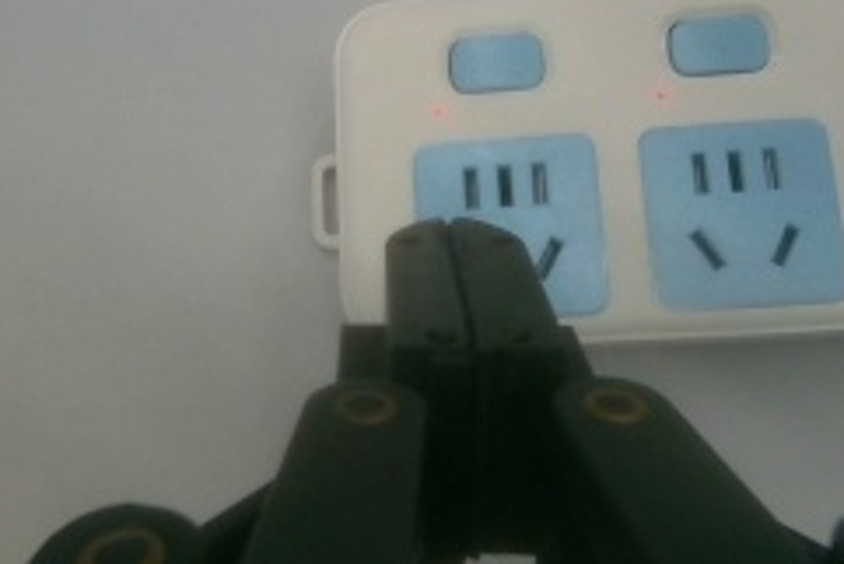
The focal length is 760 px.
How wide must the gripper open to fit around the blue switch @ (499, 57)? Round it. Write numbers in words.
One centimetre.
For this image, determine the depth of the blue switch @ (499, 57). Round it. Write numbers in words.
Fifteen centimetres.
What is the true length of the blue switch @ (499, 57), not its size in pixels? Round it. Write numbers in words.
Two centimetres.
